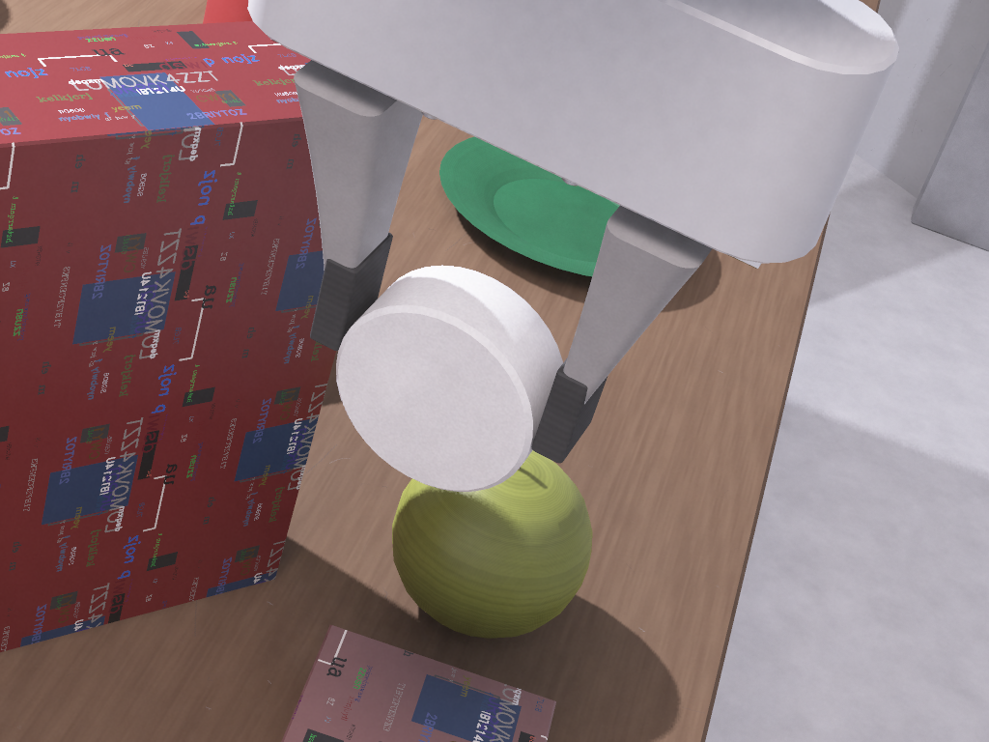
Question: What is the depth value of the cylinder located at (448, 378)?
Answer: approx. 44.1 cm

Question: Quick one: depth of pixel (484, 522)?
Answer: approx. 68.0 cm

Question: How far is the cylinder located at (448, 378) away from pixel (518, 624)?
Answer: approx. 27.1 cm

